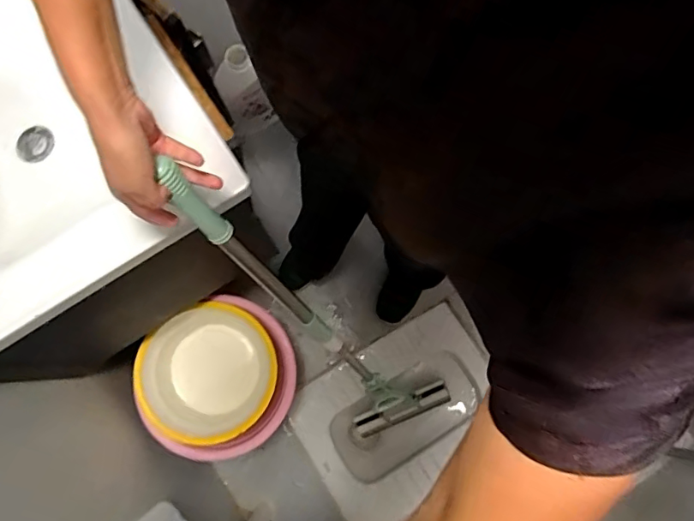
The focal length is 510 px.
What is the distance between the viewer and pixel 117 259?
0.619 meters

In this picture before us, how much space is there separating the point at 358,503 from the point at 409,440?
21.7 centimetres

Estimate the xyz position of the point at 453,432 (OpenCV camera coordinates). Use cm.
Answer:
(28.9, 46.5, 137.2)

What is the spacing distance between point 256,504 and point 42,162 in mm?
966

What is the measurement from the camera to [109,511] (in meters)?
1.069

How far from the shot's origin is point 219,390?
46.31 inches

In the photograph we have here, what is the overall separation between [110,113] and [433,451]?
1.227 metres

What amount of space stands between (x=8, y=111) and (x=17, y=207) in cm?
15.4

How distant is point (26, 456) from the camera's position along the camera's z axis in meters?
0.975

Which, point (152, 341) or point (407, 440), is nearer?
point (152, 341)

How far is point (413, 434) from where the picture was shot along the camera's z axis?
1.401 metres

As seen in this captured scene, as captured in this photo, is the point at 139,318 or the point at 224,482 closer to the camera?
the point at 139,318

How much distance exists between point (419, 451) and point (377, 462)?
120mm

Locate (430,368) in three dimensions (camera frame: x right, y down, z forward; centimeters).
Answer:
(23.4, 30.1, 141.8)

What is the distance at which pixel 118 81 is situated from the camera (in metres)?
0.429

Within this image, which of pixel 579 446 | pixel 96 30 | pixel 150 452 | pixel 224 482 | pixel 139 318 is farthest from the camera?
pixel 224 482

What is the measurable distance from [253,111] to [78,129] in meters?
0.686

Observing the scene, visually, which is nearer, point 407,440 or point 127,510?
point 127,510

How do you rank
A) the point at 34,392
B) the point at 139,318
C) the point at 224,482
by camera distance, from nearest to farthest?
the point at 139,318 < the point at 34,392 < the point at 224,482

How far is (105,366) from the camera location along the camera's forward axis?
106.8 cm

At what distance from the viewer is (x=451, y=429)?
137.7 cm

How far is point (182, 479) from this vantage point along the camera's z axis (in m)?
1.234

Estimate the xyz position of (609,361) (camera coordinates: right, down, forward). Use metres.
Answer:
(0.094, 0.036, 0.181)
